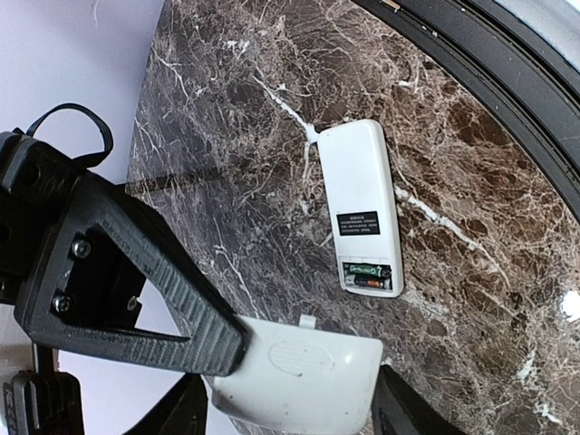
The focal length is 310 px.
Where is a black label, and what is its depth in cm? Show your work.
Location: (353, 224)
Edges: (357, 213), (359, 235)
Span in pixels = sqrt((359 - 357)**2 + (235 - 213)**2) = 22 px
Physical span ~ 1.6 cm
Depth = focal length * physical span / span in pixels = 310 * 1.6 / 22 = 22.5 cm
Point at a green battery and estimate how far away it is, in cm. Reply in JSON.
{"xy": [379, 271], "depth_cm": 22.2}
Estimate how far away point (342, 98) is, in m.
0.228
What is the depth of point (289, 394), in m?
0.082
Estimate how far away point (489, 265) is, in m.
0.170
